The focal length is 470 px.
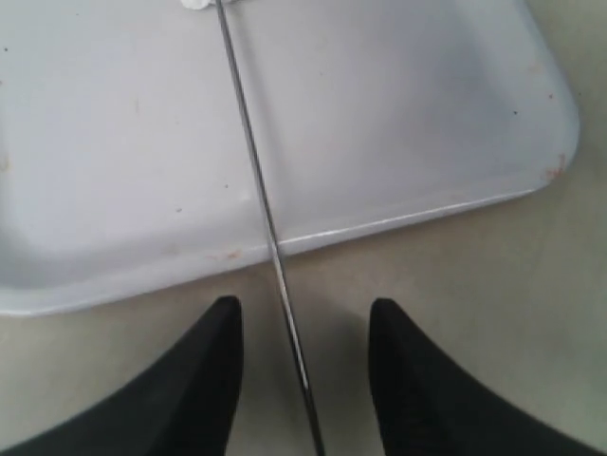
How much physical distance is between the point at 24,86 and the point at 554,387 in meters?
0.177

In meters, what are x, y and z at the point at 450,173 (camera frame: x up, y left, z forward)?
(0.011, -0.047, 0.149)

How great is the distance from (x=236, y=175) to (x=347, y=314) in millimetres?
52

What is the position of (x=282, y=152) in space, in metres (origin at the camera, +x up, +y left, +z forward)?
(0.017, 0.006, 0.145)

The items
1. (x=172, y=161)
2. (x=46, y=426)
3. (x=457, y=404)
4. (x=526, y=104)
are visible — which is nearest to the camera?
(x=457, y=404)

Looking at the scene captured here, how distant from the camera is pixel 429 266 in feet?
0.461

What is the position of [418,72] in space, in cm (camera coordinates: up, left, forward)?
(4.6, -4.0, 16.1)

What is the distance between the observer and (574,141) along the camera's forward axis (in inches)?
5.93

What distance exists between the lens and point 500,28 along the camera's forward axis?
0.168 meters

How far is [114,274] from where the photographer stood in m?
0.122

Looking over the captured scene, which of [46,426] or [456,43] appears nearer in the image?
[46,426]

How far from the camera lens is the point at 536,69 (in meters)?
0.161

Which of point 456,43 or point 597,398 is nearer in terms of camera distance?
point 597,398

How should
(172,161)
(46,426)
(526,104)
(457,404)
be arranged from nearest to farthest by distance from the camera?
(457,404), (46,426), (172,161), (526,104)

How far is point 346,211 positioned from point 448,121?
5.0 cm

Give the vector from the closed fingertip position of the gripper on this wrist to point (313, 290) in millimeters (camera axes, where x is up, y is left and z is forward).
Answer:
(8, -2, 14)

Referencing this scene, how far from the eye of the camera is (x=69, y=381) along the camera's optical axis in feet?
0.390

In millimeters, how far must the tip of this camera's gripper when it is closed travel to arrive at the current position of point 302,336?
10

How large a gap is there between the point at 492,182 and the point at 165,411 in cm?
11.6

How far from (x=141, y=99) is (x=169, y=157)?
0.83 inches

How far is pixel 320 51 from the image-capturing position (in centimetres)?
15.9

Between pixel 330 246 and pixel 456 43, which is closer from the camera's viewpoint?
pixel 330 246

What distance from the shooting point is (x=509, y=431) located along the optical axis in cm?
6.5

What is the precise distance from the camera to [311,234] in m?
0.131

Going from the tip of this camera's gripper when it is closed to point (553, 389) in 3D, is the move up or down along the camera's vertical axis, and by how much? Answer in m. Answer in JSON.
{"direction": "down", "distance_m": 0.020}

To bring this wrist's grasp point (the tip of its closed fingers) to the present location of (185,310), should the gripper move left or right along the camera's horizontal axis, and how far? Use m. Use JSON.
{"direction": "left", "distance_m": 0.034}

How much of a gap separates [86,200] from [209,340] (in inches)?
2.58
